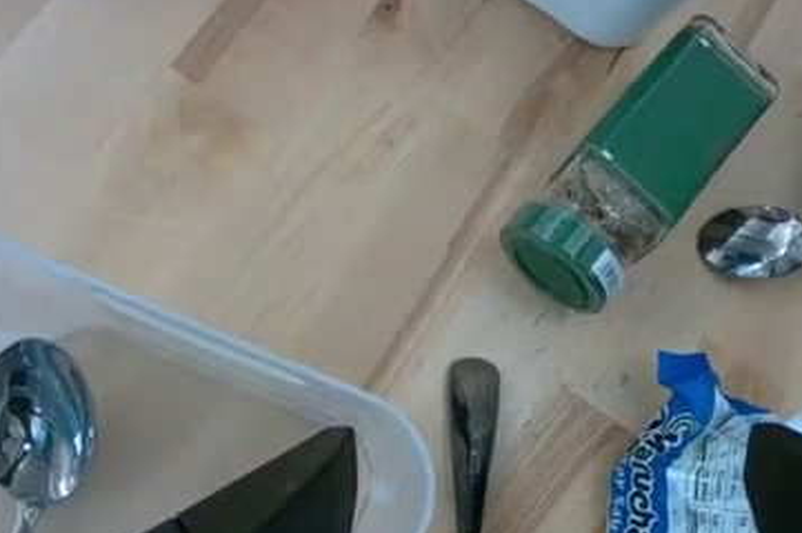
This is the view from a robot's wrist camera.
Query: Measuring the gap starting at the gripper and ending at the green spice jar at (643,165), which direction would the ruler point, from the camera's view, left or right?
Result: right
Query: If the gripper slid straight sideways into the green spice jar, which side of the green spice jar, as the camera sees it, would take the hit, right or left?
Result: left
